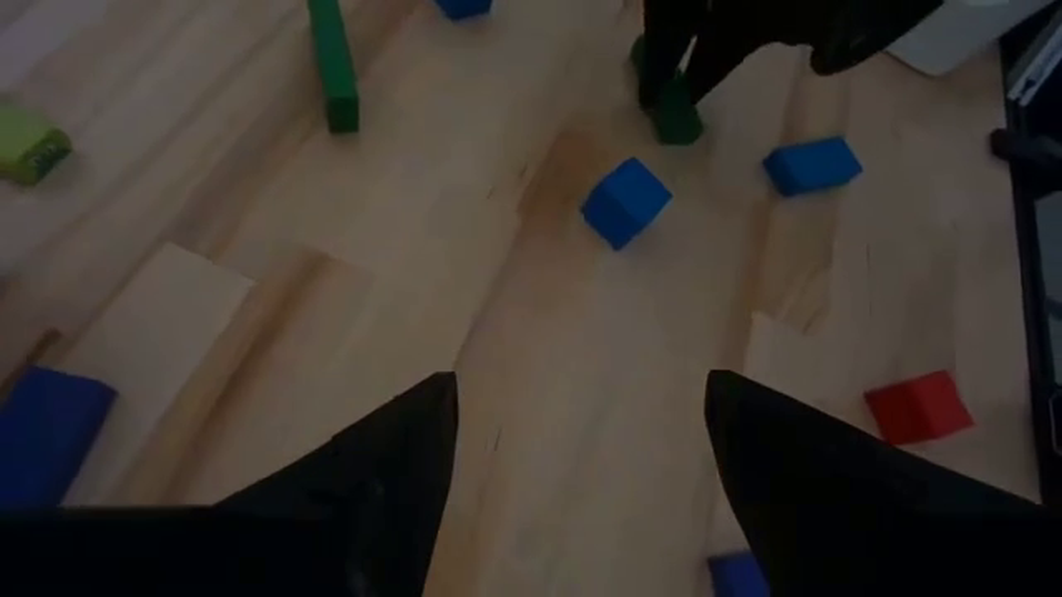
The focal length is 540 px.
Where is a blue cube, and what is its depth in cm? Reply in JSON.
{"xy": [626, 201], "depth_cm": 26.7}
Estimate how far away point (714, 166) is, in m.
0.33
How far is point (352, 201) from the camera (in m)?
0.26
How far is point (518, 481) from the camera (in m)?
0.23
